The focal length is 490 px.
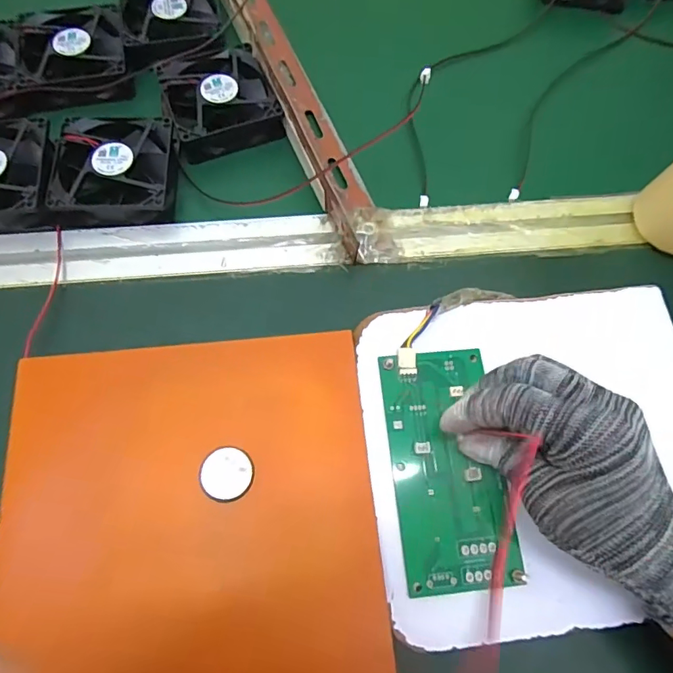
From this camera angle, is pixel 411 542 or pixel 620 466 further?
pixel 411 542

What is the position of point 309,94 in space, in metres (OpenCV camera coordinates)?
(-0.022, -0.199, 0.400)

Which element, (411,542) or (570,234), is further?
(570,234)

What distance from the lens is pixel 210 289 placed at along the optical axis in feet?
1.103

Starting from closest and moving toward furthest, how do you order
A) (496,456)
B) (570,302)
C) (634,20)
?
(496,456), (570,302), (634,20)

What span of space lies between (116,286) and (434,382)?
0.223 m

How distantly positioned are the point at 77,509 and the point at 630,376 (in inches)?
13.38

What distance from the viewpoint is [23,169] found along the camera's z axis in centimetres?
34.0

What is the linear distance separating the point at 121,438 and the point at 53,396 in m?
0.046

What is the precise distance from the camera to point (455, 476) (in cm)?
28.1

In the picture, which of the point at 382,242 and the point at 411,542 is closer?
the point at 411,542

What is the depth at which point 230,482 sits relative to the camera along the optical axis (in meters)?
0.271

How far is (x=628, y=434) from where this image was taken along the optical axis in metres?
0.216

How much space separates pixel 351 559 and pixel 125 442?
14.3cm

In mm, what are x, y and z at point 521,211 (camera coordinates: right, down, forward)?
(141, -95, 370)

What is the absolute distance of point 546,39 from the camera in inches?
17.97

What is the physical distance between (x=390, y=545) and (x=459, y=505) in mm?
45

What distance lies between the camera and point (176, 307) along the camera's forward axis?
33.3cm

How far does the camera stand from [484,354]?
309mm

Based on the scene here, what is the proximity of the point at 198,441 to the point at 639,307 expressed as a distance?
0.967 ft

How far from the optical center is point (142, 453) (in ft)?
0.902

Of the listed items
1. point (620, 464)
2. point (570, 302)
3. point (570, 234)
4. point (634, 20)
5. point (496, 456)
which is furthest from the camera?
point (634, 20)

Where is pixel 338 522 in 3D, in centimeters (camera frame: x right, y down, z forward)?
(0.1, 10.4, 27.2)
